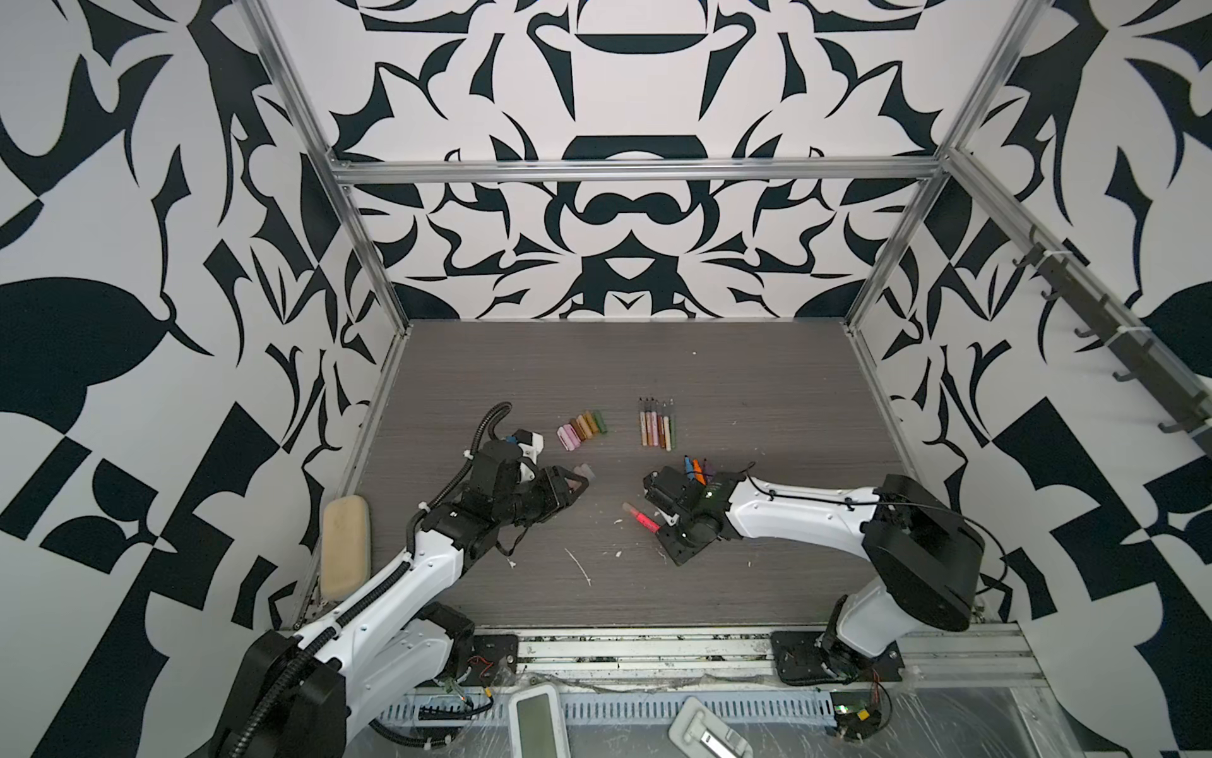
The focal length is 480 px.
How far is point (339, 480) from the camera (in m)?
1.010
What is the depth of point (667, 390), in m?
1.096
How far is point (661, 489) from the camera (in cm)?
70.1
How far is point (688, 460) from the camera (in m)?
0.972
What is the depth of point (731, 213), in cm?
104.8
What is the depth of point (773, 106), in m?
0.874
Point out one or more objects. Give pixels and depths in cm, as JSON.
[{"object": "green pen pink cap", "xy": [673, 426], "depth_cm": 102.4}, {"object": "white tablet device", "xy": [536, 722], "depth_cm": 66.8}]
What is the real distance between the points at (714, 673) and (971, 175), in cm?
95.1
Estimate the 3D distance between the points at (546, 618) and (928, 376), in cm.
89.2
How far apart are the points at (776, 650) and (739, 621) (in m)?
0.067
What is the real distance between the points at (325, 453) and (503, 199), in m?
0.636
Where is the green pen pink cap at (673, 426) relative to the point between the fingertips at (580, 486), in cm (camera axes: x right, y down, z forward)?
18.8, -7.9, 20.2
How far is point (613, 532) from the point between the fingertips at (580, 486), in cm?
13.5
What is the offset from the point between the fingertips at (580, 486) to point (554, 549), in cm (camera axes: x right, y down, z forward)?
-5.0, 12.6, 4.9
